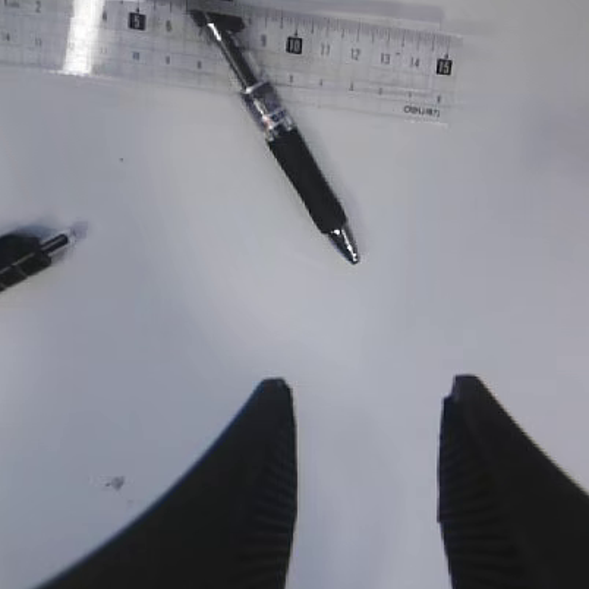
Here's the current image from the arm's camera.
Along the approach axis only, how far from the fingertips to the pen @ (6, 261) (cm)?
11.9 cm.
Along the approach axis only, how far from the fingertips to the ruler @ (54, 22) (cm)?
14.4 cm.
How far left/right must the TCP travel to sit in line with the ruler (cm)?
Left by 9.6 cm.
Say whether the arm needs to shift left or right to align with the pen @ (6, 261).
Left.
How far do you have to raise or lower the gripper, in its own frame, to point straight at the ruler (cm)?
Up by 4.3 cm.
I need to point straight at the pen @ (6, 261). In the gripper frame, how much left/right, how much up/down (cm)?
Left by 11.6 cm, then down by 3.0 cm.
